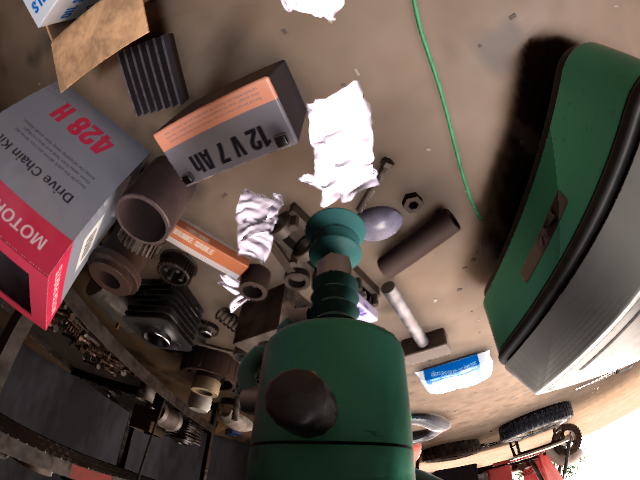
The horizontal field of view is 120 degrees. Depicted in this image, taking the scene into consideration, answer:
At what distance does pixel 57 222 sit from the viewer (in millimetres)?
233

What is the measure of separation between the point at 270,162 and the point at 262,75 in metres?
0.160

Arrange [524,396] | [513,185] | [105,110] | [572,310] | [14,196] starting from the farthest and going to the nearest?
[524,396] > [513,185] > [105,110] > [572,310] > [14,196]

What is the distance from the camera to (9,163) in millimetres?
200

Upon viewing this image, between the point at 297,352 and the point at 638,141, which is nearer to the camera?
the point at 297,352

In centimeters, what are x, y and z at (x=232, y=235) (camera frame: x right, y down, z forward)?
(-14.3, -0.7, 48.5)

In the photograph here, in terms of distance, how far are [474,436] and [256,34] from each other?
8.358ft

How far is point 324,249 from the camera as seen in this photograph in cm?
11.0

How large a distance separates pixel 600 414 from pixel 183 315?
5.235 meters

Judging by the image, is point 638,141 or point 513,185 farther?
point 513,185

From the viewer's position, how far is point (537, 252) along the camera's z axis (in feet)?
1.047

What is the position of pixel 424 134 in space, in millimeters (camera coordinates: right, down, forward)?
(132, -133, 355)

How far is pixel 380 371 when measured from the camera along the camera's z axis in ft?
0.204

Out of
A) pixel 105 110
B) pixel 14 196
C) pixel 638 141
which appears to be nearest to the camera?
pixel 638 141

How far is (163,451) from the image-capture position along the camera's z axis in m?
1.465

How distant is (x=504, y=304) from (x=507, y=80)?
0.323m

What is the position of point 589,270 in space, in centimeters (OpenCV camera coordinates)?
(28.0, 3.2, 22.9)

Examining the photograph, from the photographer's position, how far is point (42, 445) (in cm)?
35.7

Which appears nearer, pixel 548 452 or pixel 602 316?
pixel 602 316

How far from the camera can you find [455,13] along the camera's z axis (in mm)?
248

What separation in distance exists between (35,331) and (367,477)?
106.6 cm

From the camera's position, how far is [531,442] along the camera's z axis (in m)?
2.891

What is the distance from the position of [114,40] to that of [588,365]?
65.6cm
